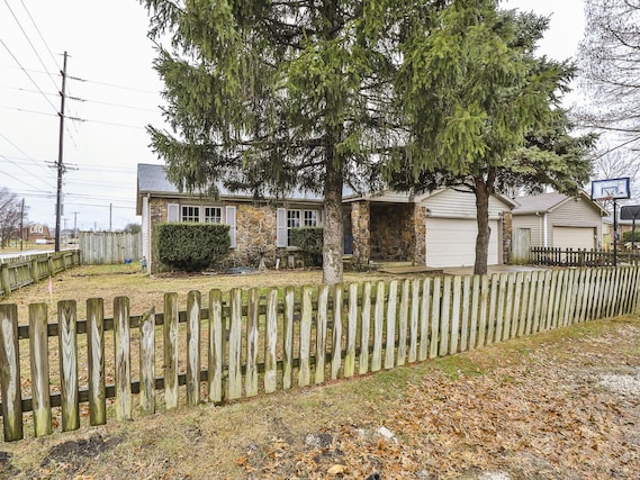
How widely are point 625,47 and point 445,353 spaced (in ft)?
32.9

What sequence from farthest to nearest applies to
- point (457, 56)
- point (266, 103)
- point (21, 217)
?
point (21, 217) > point (266, 103) > point (457, 56)

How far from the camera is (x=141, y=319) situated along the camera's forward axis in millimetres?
2501

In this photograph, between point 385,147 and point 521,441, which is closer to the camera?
point 521,441

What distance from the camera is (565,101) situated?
9.53 metres

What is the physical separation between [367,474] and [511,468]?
985 millimetres

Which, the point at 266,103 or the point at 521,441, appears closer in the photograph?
the point at 521,441

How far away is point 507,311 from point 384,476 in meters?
3.49

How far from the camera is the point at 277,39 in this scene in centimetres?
492

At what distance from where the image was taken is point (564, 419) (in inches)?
111

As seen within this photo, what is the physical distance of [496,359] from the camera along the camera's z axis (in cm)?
410

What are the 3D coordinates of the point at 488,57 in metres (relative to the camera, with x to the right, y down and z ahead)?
(1.95, -2.12, 3.87)

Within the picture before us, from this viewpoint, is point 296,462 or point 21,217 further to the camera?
point 21,217

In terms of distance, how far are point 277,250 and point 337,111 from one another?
9895 mm

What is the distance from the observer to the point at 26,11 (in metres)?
10.1

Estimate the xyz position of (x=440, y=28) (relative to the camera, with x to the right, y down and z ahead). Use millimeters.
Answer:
(1394, -2463, 3852)

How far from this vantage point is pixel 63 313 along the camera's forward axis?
2.23 m

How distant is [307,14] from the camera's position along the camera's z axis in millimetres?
5109

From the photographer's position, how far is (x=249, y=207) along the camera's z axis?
517 inches

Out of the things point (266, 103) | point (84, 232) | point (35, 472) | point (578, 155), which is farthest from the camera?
point (84, 232)

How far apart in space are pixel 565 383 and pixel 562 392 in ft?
0.89

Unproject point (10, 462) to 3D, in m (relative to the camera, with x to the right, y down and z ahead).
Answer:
(-1.96, 1.41, 1.99)

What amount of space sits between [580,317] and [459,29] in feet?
16.9
